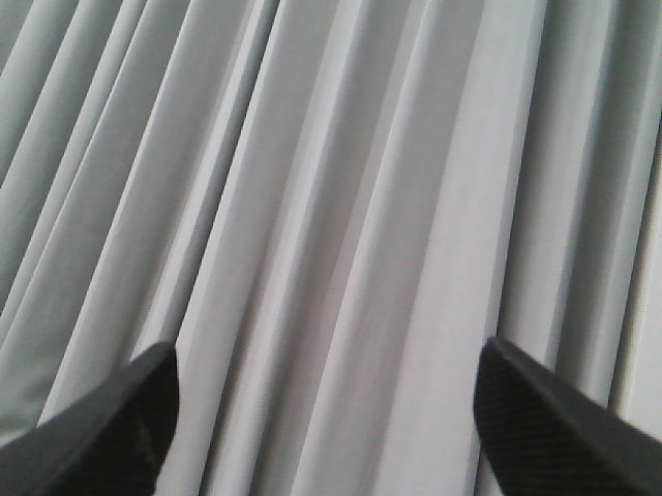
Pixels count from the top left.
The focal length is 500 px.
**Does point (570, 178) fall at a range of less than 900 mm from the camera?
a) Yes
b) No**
a

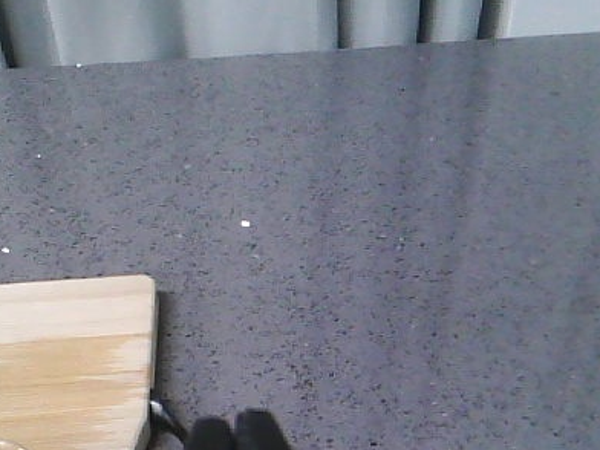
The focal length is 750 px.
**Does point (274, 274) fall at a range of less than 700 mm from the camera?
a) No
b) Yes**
b

